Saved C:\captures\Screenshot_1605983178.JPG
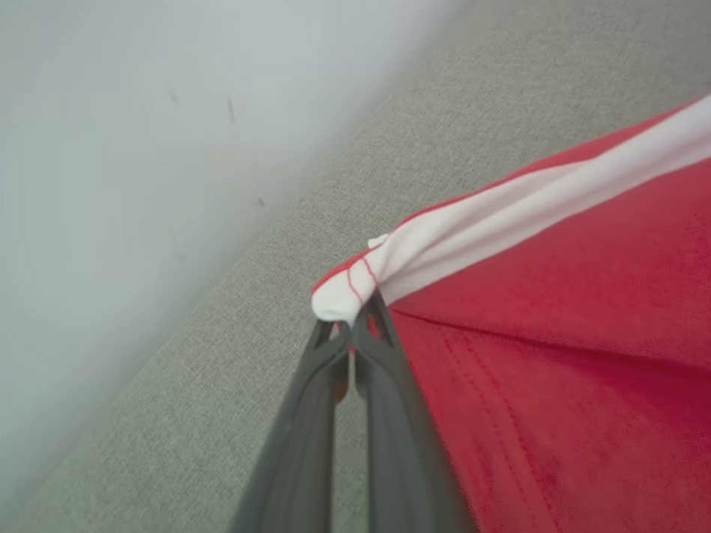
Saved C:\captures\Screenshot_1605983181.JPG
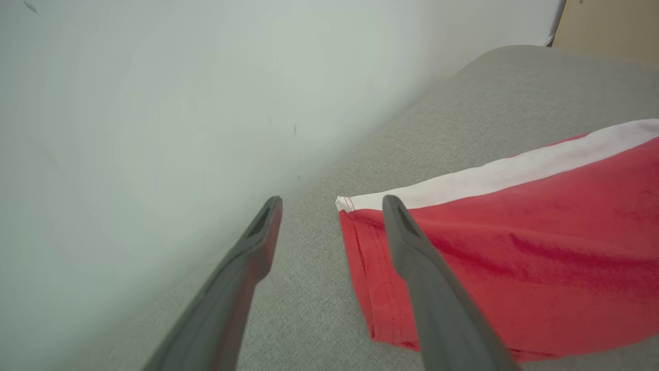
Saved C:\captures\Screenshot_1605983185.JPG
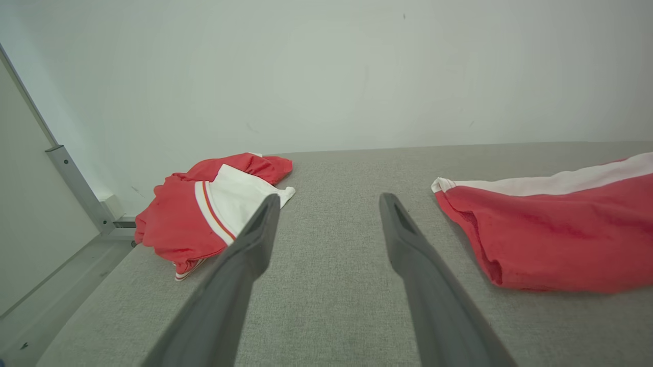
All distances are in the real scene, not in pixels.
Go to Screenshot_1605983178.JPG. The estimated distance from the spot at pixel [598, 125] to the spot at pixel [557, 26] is 12.0 cm.
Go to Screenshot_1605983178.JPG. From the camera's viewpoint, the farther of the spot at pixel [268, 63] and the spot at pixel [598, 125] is the spot at pixel [268, 63].
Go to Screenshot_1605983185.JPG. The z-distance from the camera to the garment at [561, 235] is 23.4 cm.
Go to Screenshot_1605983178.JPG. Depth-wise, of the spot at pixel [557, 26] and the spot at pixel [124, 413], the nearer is the spot at pixel [124, 413].
